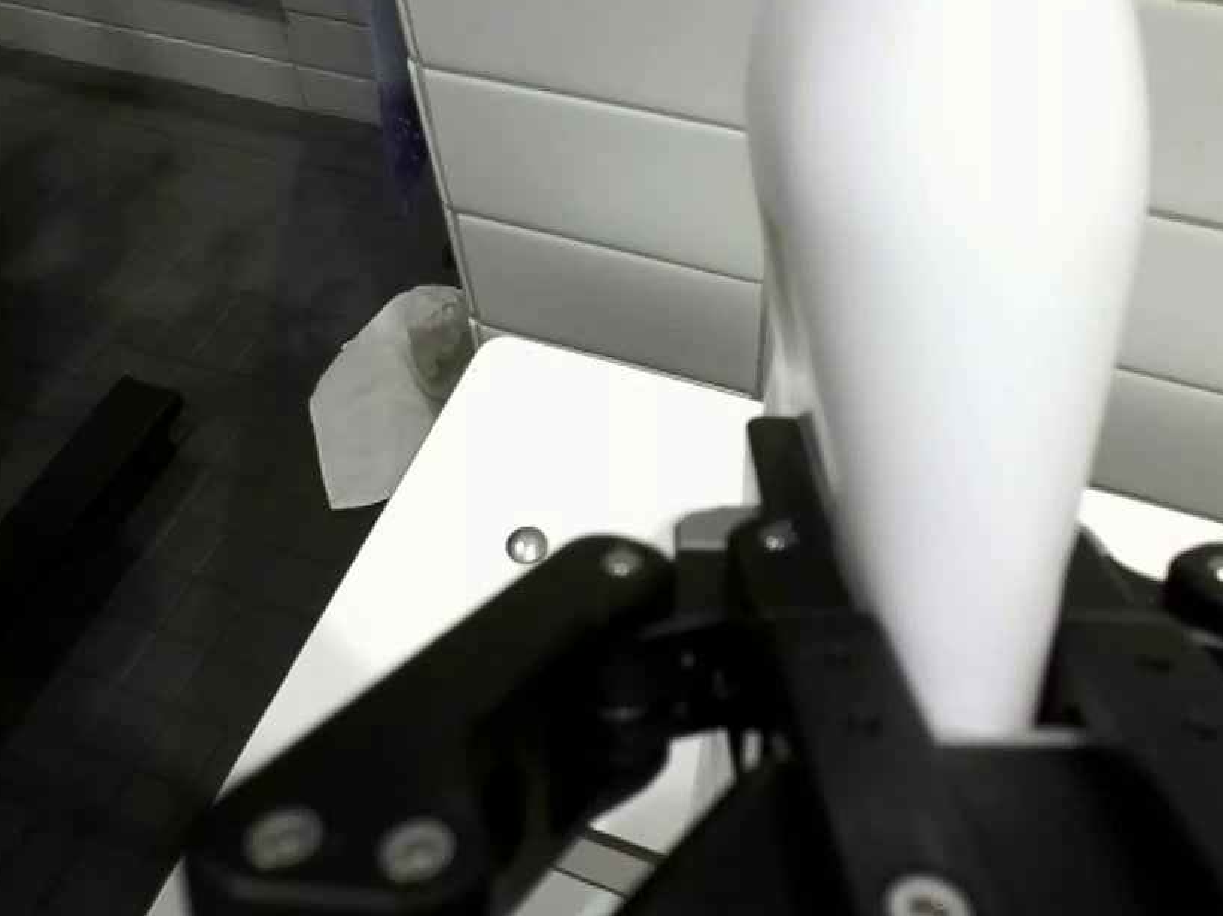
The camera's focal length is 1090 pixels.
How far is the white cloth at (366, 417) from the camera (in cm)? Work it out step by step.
Physical size ≈ 21.6 cm
Edge pixels: (326, 488), (441, 288)
Size in pixels = sqrt((441 - 326)^2 + (488 - 288)^2) = 231 px
Distance = focal length * physical size / size in pixels = 1090 * 21.6 / 231 = 101.9 cm
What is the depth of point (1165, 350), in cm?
38.8
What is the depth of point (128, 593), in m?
0.937
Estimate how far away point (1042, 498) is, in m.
0.111
